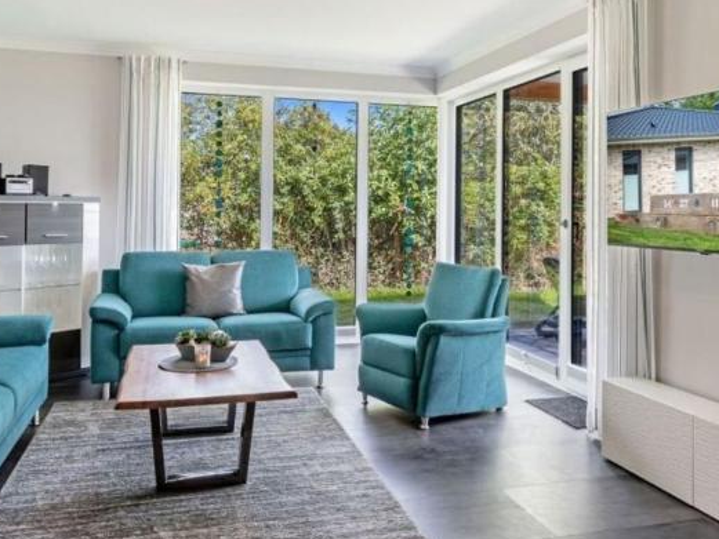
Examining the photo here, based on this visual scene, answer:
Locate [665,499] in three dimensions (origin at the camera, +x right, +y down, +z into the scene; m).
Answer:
(1.35, 1.00, 3.11)

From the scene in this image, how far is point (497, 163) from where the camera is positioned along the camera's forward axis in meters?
5.58

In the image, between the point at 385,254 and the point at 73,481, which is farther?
the point at 385,254

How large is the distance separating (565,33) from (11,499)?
12.9 feet

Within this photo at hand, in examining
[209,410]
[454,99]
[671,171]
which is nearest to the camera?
[671,171]

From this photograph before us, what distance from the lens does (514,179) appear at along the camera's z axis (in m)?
5.39

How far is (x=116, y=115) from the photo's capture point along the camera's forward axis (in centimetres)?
541

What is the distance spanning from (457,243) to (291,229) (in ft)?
5.04

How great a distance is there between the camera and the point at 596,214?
3921 mm

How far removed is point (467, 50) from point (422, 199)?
153 centimetres

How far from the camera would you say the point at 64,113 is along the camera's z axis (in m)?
5.28

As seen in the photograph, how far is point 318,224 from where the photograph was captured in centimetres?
615

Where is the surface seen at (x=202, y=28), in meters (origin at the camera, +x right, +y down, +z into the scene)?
(-1.16, -1.78, 4.81)

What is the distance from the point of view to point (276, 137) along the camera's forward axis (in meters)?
5.97

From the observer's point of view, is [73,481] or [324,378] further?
[324,378]

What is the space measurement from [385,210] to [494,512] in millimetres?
3740

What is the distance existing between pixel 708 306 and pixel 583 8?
195 cm

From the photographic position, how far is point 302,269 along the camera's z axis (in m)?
5.72

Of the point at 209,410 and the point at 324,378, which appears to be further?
the point at 324,378

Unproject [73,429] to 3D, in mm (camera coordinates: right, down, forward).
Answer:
(-1608, 885, 3897)

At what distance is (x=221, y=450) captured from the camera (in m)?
3.61

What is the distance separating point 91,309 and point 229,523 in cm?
220

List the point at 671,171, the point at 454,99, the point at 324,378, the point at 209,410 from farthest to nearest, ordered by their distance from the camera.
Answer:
the point at 454,99 → the point at 324,378 → the point at 209,410 → the point at 671,171
